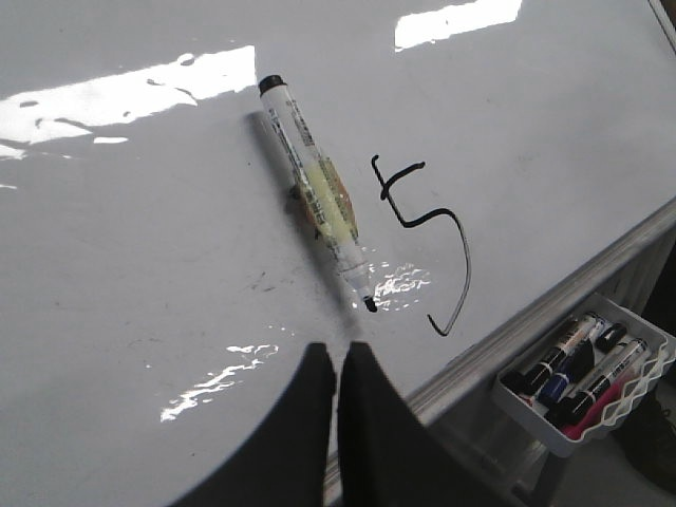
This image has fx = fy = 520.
Operator: Taking pixel x=361, y=224 as the reference, how far behind it is pixel x=563, y=271 in depth? No need to be exact. Say it as you would aloud.
Robot: eight centimetres
Operator: Taking pixel x=154, y=327 as the reference, how far behind it is pixel x=541, y=48 in depth? No need to be exact. Say it as you would aloud.
Robot: nineteen centimetres
Operator: Taking pixel x=3, y=330 as the reference, how far behind it is pixel x=394, y=260 in depth? No need to be exact. Say it as you would aloud.
Robot: nine centimetres
Operator: Tell me how far it is between pixel x=563, y=271 and pixel x=541, y=48. No need to be exact. Say it as you would aloud.
Robot: eighteen centimetres
Operator: Compute the norm of the vector from pixel x=394, y=260 to pixel x=361, y=224. No need to be exact. Say it as you would aloud.
Robot: three centimetres
Operator: Between pixel x=407, y=207 and pixel x=154, y=327, how far is it? No need to be exact. Say it as you would aloud.
Robot: fifteen centimetres
Operator: How much distance separates the camera from pixel x=407, y=207? No need to be exact. Say it as you would aloud.
Robot: thirty centimetres
